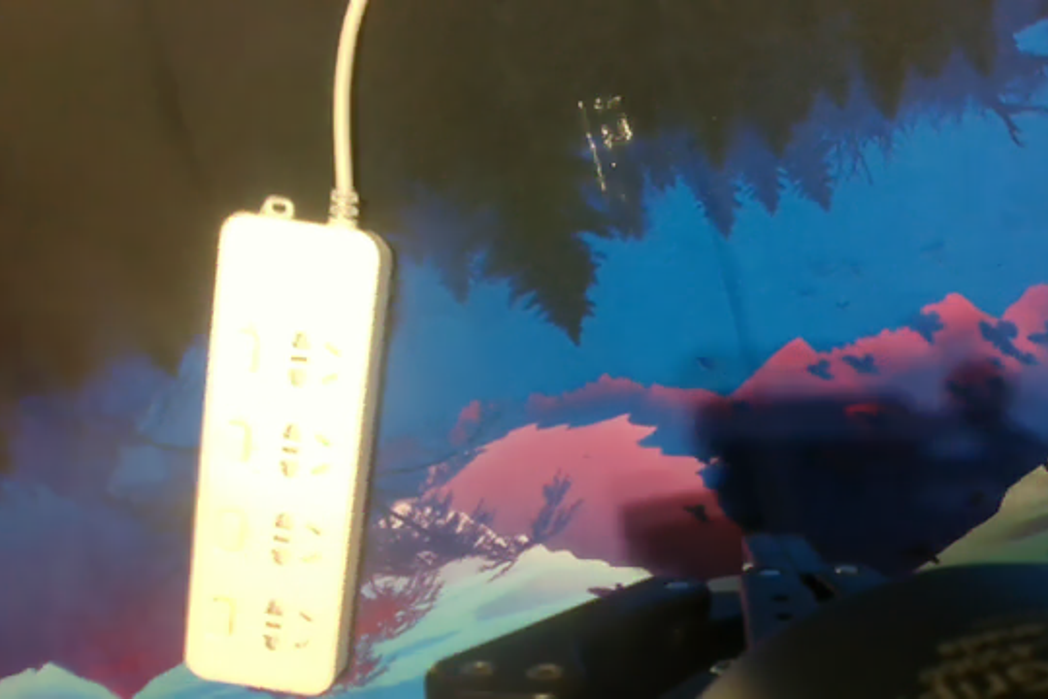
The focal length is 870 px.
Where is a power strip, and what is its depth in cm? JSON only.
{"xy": [303, 272], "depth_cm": 39.3}
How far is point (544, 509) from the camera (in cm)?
43.3
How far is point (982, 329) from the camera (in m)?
0.42
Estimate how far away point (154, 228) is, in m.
0.42
